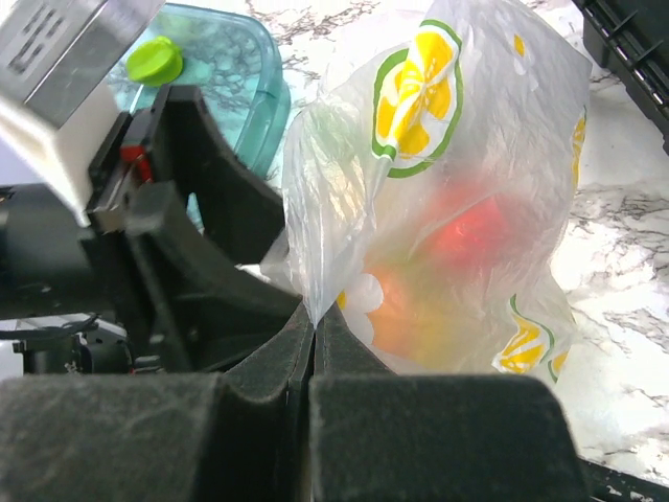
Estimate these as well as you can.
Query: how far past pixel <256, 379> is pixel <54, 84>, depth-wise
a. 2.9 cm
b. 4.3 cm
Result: a
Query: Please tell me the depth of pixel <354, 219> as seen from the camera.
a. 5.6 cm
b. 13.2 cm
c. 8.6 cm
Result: b
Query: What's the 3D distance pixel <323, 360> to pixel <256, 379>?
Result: 1.6 cm
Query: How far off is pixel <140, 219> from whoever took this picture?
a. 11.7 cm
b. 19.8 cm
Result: a
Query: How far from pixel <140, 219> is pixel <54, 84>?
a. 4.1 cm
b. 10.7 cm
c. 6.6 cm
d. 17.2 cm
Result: a
